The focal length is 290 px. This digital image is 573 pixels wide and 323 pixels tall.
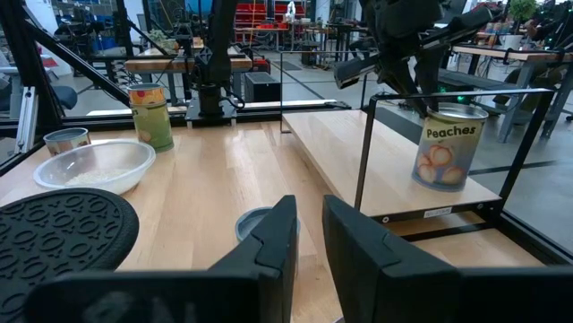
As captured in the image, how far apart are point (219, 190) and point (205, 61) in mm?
353

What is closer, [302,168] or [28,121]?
[302,168]

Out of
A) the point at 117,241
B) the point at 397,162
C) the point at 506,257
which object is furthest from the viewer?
the point at 397,162

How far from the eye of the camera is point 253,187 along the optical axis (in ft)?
1.530

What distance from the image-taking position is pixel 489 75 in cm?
356.4

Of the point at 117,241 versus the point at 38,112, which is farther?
the point at 38,112

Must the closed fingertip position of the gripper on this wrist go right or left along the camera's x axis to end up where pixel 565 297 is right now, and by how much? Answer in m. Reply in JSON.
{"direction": "right", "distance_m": 0.023}

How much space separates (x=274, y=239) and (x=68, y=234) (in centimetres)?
17.4

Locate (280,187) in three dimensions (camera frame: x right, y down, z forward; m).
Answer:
(-0.004, 0.041, 0.464)

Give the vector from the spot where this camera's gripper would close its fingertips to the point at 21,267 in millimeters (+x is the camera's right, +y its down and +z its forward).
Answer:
(-154, 39, 49)

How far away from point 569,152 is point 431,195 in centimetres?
322.7

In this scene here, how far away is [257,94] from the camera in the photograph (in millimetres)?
2178

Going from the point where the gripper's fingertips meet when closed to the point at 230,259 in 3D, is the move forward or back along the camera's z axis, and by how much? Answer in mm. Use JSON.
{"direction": "back", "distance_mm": 49}

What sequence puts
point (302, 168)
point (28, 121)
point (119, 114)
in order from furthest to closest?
point (119, 114), point (28, 121), point (302, 168)

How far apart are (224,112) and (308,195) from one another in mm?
394

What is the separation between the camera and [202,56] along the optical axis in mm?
669

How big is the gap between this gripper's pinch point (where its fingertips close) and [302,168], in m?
0.418

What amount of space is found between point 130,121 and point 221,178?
36.4 centimetres

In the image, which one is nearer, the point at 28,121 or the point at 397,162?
the point at 397,162

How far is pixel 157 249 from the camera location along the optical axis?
0.336 metres

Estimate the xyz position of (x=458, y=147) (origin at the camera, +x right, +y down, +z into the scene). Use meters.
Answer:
(0.208, -0.018, 0.342)

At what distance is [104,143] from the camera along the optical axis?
0.504m

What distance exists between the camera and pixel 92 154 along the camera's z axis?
49.2 cm

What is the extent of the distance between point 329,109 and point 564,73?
337.8 centimetres

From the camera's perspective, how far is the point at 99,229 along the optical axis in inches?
7.27

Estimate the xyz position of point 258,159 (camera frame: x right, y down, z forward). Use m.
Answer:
(-0.047, -0.006, 0.560)

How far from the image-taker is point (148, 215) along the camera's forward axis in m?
0.394
